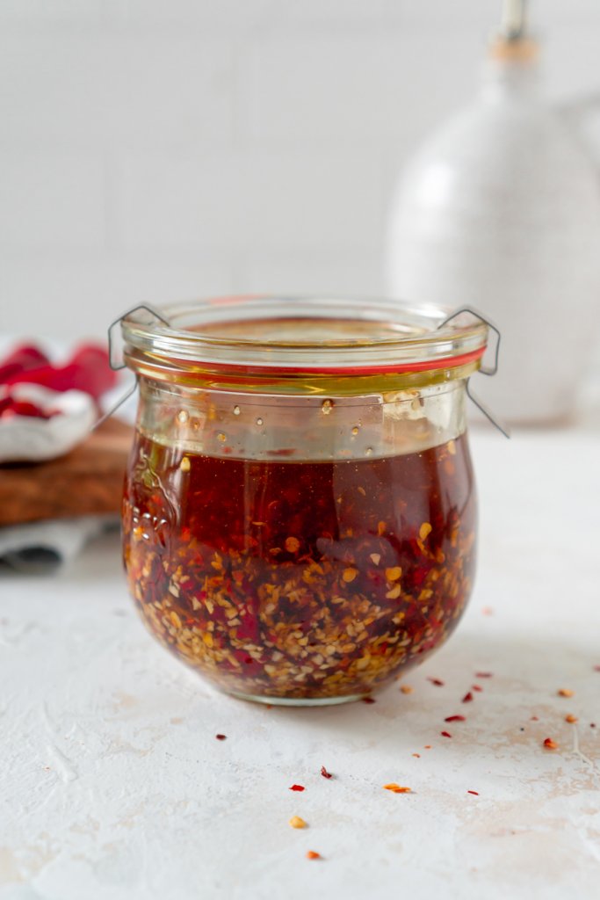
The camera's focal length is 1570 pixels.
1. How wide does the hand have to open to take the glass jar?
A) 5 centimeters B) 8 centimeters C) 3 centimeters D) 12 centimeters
B)
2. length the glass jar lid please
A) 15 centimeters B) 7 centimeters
B)
